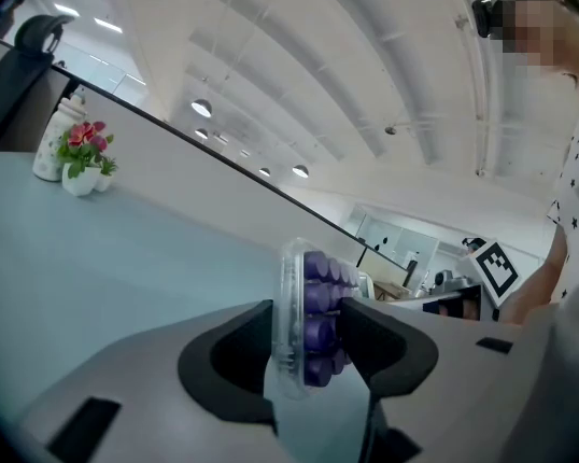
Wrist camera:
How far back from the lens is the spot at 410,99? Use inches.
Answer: Approximately 68.9 in.
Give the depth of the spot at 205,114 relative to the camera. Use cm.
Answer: It's roughly 287.2 cm from the lens.
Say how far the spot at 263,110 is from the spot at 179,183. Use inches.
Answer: Approximately 193.2 in.
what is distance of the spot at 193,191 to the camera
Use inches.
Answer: The spot at 193,191 sits about 20.6 in away.
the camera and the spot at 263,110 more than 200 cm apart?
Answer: yes
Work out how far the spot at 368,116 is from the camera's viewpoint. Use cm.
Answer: It's 279.8 cm away.
